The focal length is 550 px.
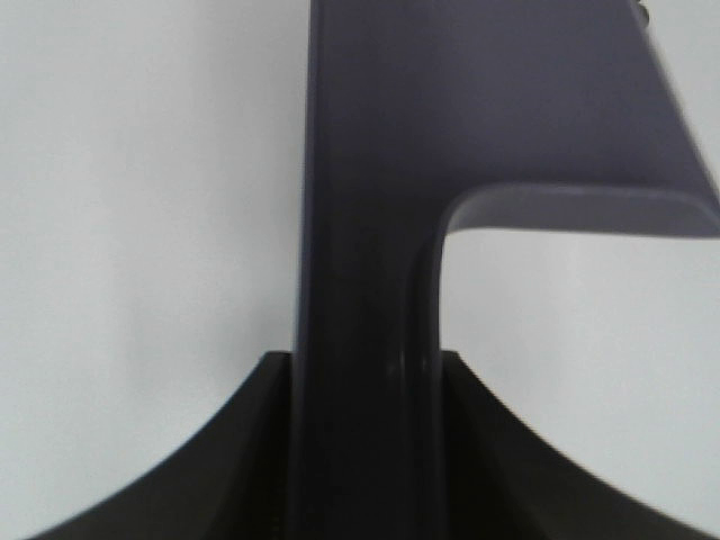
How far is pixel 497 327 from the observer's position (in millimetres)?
235

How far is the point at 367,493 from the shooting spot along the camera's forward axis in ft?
0.410

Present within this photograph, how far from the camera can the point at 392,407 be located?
0.404 ft

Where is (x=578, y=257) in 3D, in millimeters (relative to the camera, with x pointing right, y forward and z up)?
(95, 239, -5)

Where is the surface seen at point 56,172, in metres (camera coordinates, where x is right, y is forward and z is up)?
(-0.113, 0.211, 0.027)

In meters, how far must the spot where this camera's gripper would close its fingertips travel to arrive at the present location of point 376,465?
0.018

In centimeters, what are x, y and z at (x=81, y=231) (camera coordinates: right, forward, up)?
(-10.5, 21.2, 0.5)

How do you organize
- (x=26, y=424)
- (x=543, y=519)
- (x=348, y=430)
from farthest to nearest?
(x=26, y=424) → (x=348, y=430) → (x=543, y=519)

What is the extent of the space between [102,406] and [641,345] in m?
0.223

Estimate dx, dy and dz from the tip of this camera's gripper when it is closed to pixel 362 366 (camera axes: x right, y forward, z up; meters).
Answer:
(0.001, 0.000, 0.005)

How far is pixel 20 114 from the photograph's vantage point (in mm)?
209

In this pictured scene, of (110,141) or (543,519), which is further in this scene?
(110,141)

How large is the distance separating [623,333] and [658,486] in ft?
0.226

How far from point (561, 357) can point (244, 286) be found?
137 millimetres

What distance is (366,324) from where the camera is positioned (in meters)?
0.121

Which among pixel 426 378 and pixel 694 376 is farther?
pixel 694 376

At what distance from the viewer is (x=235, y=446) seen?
81 millimetres

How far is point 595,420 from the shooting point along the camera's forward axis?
24.0 centimetres

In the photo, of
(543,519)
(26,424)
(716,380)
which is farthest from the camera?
(716,380)

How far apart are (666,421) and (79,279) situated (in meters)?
0.251

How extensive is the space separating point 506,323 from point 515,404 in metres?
0.034

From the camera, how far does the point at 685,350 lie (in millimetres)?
246

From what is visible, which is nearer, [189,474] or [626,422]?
[189,474]

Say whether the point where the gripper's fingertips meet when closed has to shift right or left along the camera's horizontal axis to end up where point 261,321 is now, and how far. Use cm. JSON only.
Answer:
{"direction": "left", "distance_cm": 3.8}

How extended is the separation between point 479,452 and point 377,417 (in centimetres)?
4.3

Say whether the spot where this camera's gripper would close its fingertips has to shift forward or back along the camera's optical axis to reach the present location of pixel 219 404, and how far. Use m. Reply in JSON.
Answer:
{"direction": "forward", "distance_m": 0.098}

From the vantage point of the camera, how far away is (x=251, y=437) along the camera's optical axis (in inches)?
3.31
